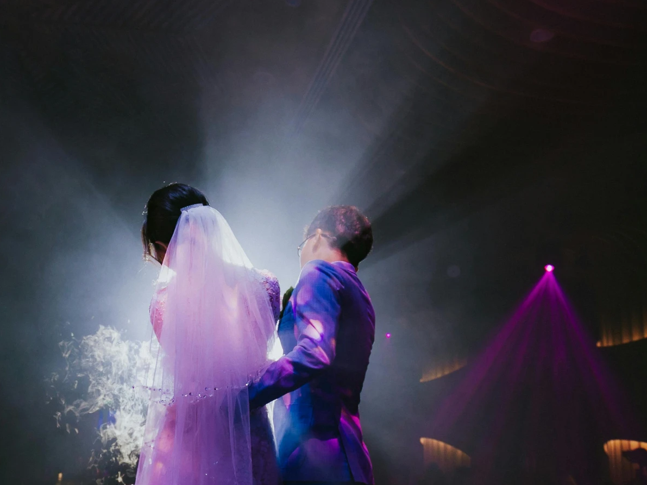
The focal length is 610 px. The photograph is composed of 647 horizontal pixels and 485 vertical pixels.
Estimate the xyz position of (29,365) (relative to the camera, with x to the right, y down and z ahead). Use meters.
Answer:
(-4.69, 1.94, 8.95)

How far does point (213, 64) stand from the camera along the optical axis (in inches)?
183

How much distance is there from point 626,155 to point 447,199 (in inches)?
55.0

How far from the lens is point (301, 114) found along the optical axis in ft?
16.8

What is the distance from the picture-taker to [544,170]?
5.34m

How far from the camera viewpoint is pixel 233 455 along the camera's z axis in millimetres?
1616

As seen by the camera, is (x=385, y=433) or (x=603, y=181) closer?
(x=603, y=181)

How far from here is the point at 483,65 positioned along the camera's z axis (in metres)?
4.07

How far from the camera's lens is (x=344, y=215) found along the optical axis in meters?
2.22

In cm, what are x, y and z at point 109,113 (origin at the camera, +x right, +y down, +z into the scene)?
(-185, -111, 514)

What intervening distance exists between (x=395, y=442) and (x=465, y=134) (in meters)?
7.06

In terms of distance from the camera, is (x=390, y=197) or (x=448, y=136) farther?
(x=390, y=197)

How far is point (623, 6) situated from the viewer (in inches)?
138

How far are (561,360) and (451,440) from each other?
2247 mm

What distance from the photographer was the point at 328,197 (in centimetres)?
586

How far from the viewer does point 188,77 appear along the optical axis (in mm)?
4767

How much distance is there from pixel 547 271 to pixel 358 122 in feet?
17.1

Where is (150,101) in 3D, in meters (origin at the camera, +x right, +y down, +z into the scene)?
(-1.45, -1.17, 5.04)

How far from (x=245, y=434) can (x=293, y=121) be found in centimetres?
386

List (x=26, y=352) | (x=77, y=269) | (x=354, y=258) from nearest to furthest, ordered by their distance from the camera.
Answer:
(x=354, y=258) → (x=77, y=269) → (x=26, y=352)

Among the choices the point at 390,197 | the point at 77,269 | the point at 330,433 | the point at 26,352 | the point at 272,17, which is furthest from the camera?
the point at 26,352

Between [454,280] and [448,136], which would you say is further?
[454,280]

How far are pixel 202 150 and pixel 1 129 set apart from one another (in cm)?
187
